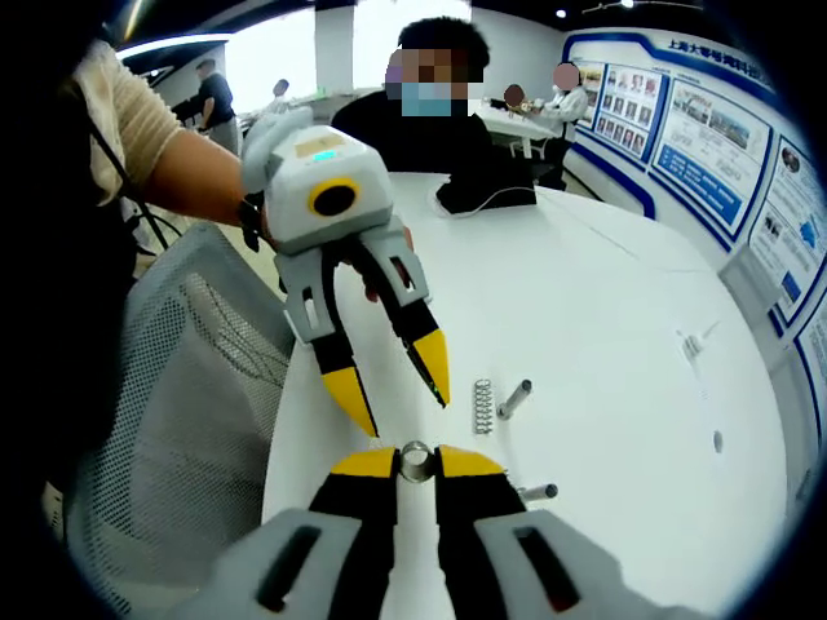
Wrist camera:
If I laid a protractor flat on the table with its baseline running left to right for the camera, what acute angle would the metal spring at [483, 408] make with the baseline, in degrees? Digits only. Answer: 85
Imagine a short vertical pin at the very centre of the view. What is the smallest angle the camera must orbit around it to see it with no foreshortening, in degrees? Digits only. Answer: 49
